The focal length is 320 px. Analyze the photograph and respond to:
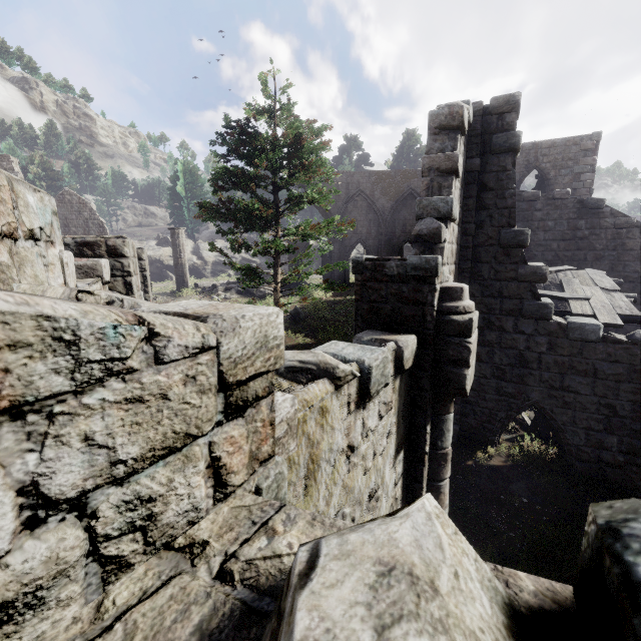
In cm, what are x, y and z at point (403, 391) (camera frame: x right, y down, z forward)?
(122, 104, 474)

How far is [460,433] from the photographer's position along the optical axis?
10188 mm

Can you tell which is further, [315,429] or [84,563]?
[315,429]

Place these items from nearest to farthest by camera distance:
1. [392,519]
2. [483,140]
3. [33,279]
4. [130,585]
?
[392,519] < [130,585] < [33,279] < [483,140]

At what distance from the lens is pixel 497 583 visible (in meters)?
0.76

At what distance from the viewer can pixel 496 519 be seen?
298 inches

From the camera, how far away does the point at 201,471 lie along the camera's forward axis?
4.01 ft

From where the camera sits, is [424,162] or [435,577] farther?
[424,162]

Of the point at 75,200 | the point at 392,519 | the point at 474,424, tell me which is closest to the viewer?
the point at 392,519

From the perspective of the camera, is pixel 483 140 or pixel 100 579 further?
pixel 483 140

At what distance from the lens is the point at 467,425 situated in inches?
395

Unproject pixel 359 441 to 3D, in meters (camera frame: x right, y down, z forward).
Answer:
(0.41, 1.29, 3.43)

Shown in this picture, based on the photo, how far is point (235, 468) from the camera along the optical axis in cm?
139

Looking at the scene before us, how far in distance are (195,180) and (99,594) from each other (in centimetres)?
4569

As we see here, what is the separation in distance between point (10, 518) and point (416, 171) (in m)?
28.4

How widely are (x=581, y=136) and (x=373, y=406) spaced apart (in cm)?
2372

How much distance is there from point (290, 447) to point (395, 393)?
2.59m

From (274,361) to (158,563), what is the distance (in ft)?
2.68

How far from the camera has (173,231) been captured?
78.0 ft

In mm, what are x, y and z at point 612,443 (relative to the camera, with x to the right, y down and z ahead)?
(7501, 3152, 8234)

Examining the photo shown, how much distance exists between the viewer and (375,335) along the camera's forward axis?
4.64m

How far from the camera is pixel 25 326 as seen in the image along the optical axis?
72 cm

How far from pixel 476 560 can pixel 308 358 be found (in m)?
2.07
